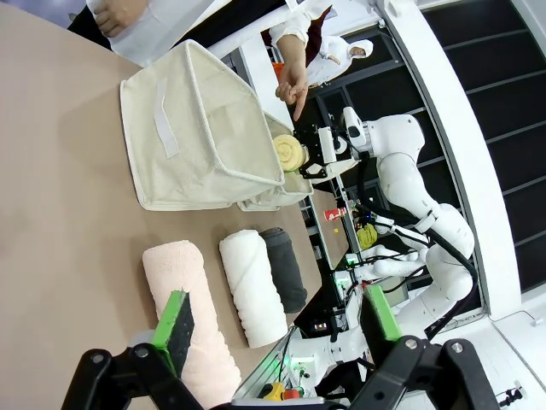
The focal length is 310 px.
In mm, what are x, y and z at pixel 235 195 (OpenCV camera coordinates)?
(-64, -26, 529)

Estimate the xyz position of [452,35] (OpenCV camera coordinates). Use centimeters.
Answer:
(248.1, -241.7, 328.4)

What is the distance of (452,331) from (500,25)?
4.50 m

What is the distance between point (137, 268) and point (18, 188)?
0.18m

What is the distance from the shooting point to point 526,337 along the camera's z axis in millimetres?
2550

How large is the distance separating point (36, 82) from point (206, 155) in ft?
0.79

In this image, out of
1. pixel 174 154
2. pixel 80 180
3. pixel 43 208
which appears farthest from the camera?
pixel 174 154

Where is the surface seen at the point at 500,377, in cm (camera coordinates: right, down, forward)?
(228.5, 168.5, 216.5)

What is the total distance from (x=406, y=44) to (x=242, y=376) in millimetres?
4378

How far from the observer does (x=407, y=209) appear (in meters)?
0.69

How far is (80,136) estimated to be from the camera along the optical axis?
327mm

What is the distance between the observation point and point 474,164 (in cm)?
341.9

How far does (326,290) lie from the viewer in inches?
79.82

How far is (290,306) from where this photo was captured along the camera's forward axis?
69.9 centimetres

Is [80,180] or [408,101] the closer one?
[80,180]

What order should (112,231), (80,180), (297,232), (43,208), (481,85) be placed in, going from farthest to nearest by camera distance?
1. (481,85)
2. (297,232)
3. (112,231)
4. (80,180)
5. (43,208)

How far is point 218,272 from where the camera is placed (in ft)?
1.77

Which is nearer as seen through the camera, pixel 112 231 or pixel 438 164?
pixel 112 231

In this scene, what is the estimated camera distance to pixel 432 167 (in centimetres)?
376.2

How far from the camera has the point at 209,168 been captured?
37.3 cm

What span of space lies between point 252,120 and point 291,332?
0.79 meters

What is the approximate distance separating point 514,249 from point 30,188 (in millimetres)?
4721

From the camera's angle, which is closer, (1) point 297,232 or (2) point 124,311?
(2) point 124,311
